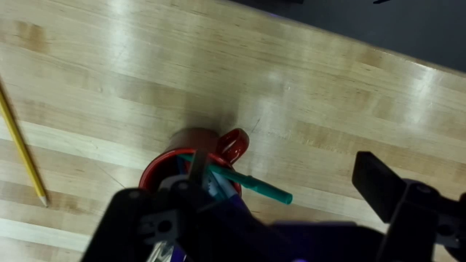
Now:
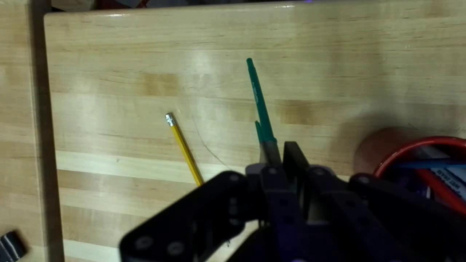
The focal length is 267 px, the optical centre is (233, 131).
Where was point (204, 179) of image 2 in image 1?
[25, 139]
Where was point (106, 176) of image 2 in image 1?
out of view
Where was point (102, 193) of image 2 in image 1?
out of view
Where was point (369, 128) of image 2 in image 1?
[194, 118]
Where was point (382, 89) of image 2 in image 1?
[210, 85]
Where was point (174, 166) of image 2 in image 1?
out of view
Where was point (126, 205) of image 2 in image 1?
out of view
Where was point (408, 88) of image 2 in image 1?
[230, 89]
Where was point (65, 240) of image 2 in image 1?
out of view
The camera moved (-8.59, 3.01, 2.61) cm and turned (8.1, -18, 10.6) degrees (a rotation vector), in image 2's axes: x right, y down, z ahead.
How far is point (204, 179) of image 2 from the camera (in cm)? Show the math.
Match in image 1: (25, 139)
Lens distortion: small
Without the rotation = (25, 139) rotated by (-8.1, 18, -10.6) degrees = (140, 199)
Parallax in x = 140 - 204 = -64 px
Pixels from centre = 140 - 233 = -93 px
Depth = (focal length * move right - pixels from centre * move ahead) / parallax = (267 * (-8.59) - (-93) * 2.61) / (-64) = (-2293.53 - (-242.73)) / (-64) = -2050.8 / (-64) = 32.0 cm
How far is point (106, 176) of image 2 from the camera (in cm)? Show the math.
Match in image 1: out of view, so can't triangulate
Estimated depth: about 35.6 cm
